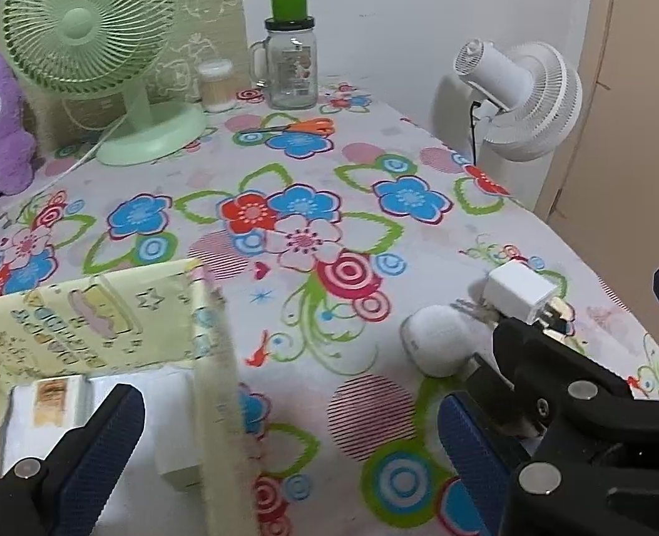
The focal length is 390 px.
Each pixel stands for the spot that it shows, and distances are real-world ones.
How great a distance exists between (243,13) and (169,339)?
1.862 feet

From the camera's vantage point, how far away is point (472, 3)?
2.255 ft

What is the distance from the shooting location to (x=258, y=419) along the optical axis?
0.229 meters

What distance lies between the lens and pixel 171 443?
0.544 feet

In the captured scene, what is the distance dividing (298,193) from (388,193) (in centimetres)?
9.4

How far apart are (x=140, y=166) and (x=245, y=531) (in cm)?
45.6

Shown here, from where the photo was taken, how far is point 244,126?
20.16 inches

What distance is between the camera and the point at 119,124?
44.7 cm

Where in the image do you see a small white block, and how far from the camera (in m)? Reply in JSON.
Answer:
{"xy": [176, 445], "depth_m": 0.165}

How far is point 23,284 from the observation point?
0.985 ft

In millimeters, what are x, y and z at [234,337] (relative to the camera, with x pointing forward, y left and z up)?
(273, 69, -51)

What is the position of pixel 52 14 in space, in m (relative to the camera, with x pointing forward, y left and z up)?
(0.249, 0.270, 0.266)

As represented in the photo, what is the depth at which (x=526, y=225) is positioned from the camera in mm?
373

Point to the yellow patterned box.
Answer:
(183, 306)

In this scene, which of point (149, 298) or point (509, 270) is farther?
point (509, 270)

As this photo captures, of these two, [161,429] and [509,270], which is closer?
[161,429]

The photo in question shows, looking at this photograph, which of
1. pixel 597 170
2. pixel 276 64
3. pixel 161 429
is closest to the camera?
pixel 161 429

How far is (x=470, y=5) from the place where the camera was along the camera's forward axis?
689 mm

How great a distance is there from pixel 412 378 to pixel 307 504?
109 millimetres
